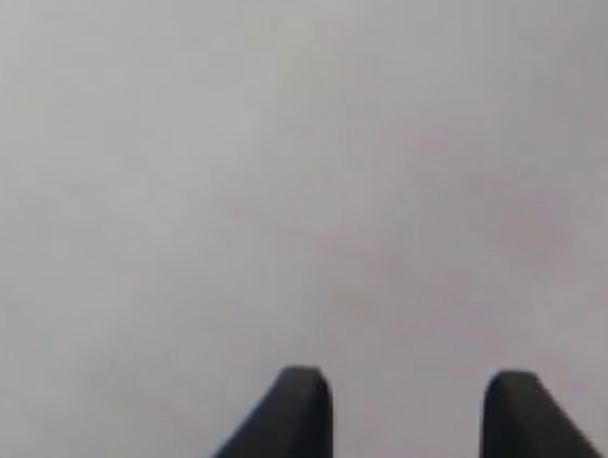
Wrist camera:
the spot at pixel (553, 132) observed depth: 10.5 in
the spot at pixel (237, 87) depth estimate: 10.1 in
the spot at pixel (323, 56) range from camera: 10.1 in
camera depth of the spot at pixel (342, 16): 10.1 in
